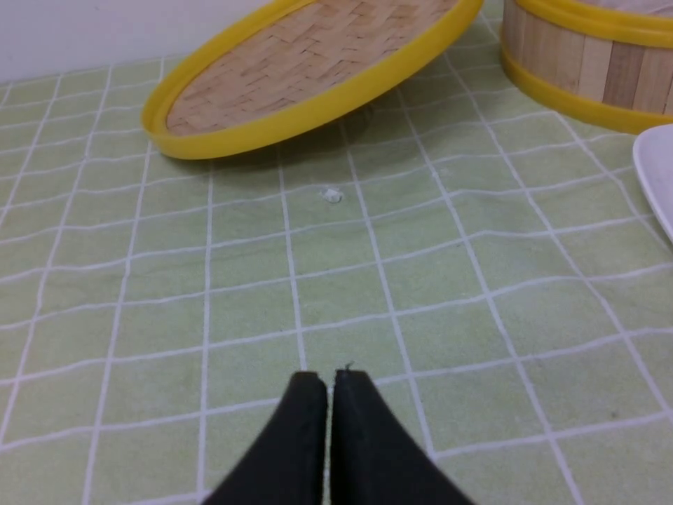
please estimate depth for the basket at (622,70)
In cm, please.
39.8
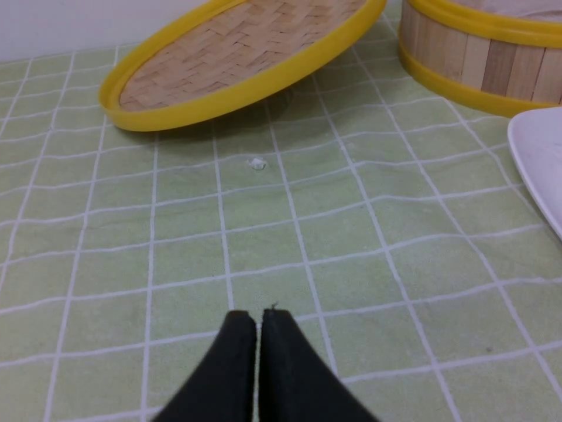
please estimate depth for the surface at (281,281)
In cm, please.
31.4
